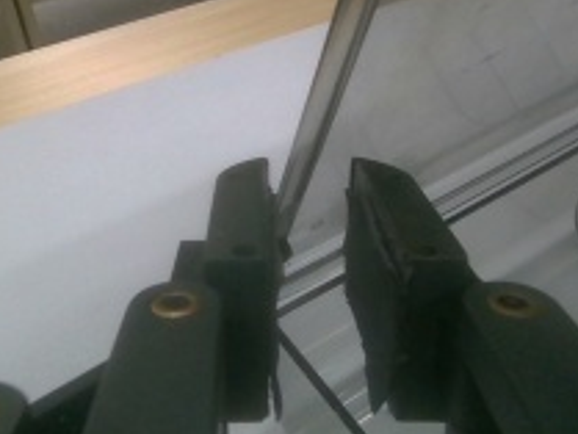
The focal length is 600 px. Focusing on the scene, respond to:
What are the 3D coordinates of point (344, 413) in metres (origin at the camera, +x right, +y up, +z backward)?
(0.010, -0.037, -0.117)

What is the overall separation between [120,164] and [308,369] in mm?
142

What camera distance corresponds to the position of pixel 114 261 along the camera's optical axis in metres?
0.200

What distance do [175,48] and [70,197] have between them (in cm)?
15.7

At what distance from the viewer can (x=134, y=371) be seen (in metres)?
0.059

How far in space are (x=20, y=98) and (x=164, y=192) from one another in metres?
0.137

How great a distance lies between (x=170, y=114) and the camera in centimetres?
26.0

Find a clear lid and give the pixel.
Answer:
(507,23)

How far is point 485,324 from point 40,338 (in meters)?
0.148

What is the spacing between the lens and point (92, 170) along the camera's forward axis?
0.765ft

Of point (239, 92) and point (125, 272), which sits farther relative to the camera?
point (239, 92)

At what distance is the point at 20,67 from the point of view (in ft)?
1.081

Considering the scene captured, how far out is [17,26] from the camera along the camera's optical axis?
1268mm

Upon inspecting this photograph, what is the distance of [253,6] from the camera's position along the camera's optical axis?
384 mm

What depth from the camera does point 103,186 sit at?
226 millimetres

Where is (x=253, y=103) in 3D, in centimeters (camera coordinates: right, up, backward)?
(-1.6, 5.1, -26.7)

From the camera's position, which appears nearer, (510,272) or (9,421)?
(9,421)

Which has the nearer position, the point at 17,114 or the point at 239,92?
the point at 239,92
